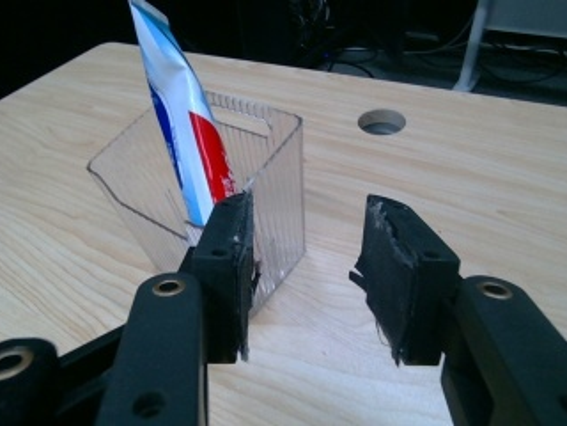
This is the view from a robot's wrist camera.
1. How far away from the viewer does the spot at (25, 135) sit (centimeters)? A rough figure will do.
48 centimeters
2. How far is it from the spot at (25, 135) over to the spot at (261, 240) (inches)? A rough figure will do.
17 inches
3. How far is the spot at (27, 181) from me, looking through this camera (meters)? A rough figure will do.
0.41 meters
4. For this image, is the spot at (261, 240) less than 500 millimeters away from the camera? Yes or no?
Yes
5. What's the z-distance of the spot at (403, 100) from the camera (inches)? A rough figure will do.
17 inches
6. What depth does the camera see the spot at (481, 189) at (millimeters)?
326 millimeters
